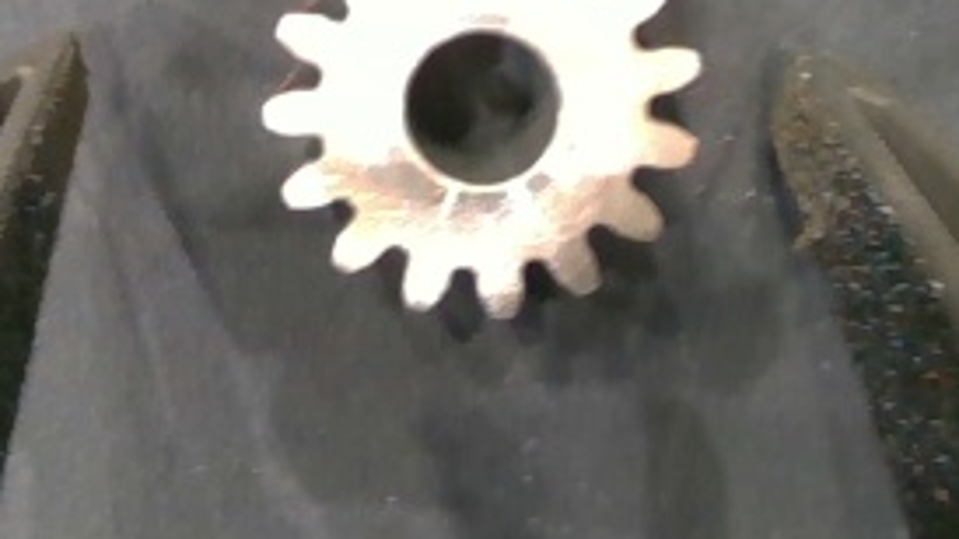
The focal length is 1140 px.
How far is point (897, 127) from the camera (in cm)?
10.5
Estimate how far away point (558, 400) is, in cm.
14.1
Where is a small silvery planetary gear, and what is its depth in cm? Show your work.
Position in the image: (481, 124)
Opposite edges: (282, 93), (649, 109)
Span in the image = √((649 - 282)² + (109 - 93)²) = 367 px
True span ≈ 3.8 cm
Depth = focal length · true span / span in the image = 1140 · 3.8 / 367 = 11.8 cm
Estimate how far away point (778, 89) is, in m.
0.133
